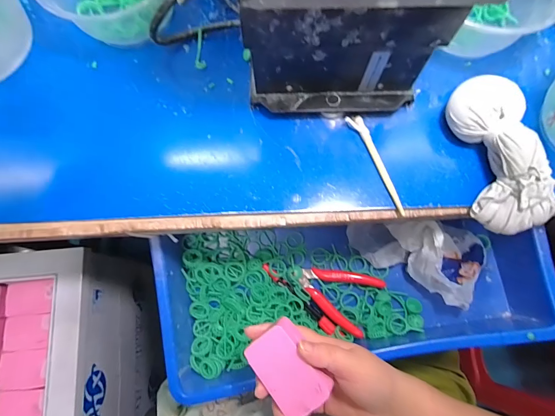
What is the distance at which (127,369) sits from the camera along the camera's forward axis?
53.1cm

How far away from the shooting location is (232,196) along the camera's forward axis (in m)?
0.297

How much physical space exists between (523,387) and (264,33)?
1093mm

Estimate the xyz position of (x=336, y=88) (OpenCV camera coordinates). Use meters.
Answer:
(0.056, -0.114, 0.307)

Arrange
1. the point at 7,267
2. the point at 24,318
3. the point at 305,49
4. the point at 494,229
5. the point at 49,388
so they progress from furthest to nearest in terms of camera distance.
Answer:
1. the point at 7,267
2. the point at 24,318
3. the point at 49,388
4. the point at 494,229
5. the point at 305,49

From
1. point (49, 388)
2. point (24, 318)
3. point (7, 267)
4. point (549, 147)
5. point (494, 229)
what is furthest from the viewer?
point (7, 267)

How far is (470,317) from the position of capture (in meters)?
0.395

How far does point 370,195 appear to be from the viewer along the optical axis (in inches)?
11.67

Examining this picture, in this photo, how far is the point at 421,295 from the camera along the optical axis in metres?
0.410

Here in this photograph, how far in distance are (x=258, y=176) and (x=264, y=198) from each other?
23mm

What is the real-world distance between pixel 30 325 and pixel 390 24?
0.547 metres

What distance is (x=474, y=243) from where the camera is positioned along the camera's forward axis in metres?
0.357

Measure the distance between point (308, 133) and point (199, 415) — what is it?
0.352m

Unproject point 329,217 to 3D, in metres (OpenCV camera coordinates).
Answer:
(0.048, 0.009, 0.296)

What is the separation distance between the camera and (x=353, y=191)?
297mm

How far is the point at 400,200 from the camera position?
0.962 feet

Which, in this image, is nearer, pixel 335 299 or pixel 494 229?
pixel 494 229

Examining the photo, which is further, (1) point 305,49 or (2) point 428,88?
(2) point 428,88

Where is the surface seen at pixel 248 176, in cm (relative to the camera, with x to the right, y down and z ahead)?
(-2.7, -3.0, 30.2)

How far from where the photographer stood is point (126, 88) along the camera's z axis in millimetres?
332

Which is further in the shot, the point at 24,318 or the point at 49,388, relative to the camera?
the point at 24,318

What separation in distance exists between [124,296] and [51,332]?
5.16 inches

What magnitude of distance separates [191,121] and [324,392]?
10.79 inches
